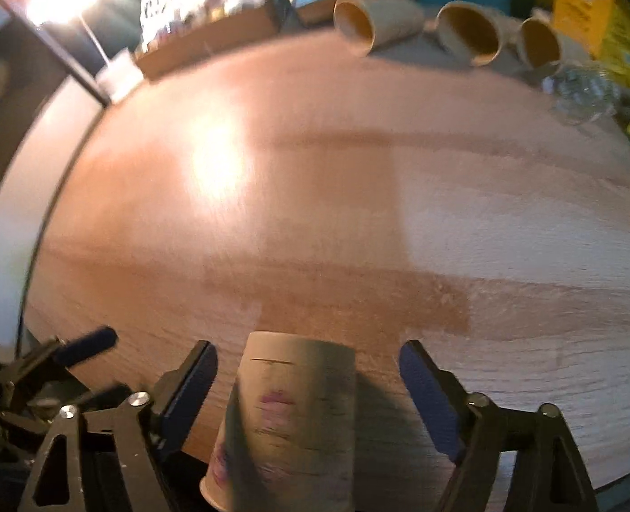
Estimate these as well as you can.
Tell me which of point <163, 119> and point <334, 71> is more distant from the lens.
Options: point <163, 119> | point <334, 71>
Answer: point <163, 119>
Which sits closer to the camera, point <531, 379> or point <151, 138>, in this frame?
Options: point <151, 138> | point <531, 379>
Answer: point <531, 379>
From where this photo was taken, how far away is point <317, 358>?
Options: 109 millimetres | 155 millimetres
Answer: 109 millimetres
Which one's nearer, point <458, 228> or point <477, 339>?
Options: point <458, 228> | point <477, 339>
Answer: point <477, 339>
